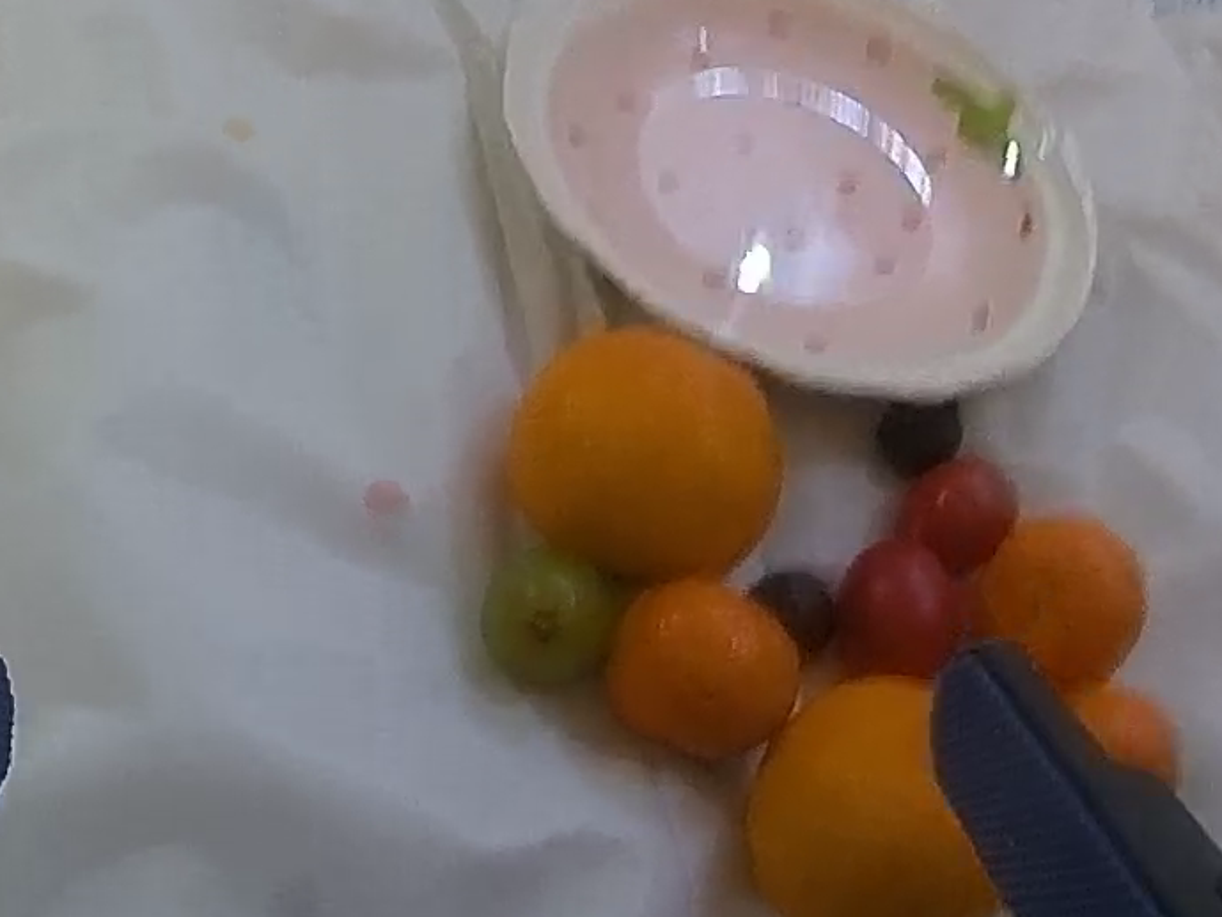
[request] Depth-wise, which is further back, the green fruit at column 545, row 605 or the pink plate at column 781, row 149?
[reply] the pink plate
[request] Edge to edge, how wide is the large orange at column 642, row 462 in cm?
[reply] 6.3 cm
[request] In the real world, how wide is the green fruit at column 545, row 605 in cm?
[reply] 2.9 cm
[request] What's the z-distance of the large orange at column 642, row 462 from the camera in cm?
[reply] 23.1 cm
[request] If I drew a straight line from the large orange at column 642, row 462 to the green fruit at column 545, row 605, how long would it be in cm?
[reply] 3.7 cm
